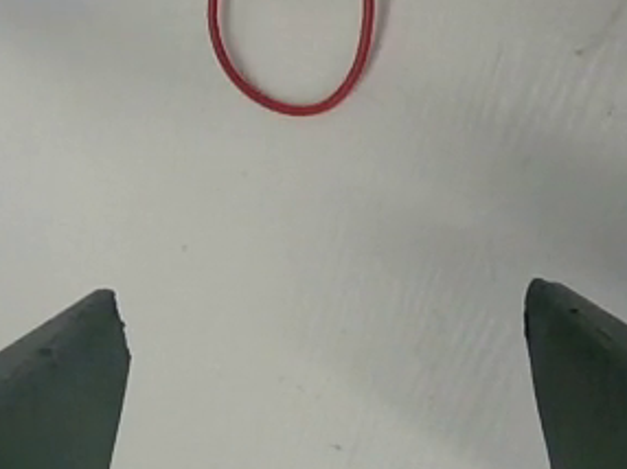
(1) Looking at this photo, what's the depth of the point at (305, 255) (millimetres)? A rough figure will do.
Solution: 267
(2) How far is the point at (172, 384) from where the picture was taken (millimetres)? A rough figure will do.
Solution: 303
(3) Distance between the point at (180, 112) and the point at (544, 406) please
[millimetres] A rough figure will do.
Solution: 186
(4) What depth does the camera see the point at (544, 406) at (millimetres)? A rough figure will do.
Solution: 140
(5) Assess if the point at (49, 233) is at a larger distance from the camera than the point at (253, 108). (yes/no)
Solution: Yes.
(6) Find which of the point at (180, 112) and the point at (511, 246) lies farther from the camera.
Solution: point at (180, 112)
